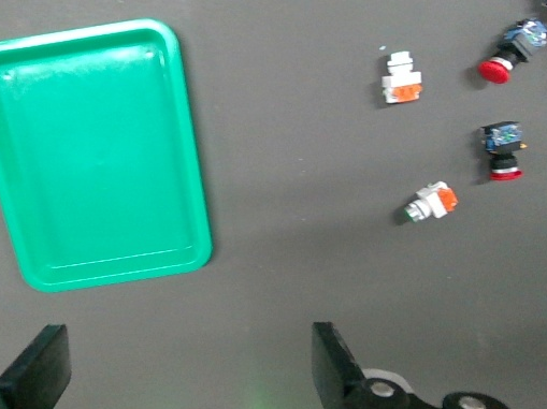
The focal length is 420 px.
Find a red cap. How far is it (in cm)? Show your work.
Location: (492, 71)
Endpoints: (479, 64), (509, 79)
Size in the image = √((509 − 479)² + (79 − 64)²) = 34 px
Physical size ≈ 4.0 cm
Distance from the camera = focal length × physical size / size in the image = 420 × 4.0 / 34 = 49.4 cm
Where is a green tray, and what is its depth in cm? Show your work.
Location: (82, 116)
Endpoints: (66, 32), (108, 284)
Size in the image = √((108 − 66)² + (284 − 32)²) = 255 px
Physical size ≈ 33.3 cm
Distance from the camera = focal length × physical size / size in the image = 420 × 33.3 / 255 = 54.8 cm
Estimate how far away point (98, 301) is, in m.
0.615
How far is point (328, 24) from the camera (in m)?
0.528
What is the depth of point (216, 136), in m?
0.559
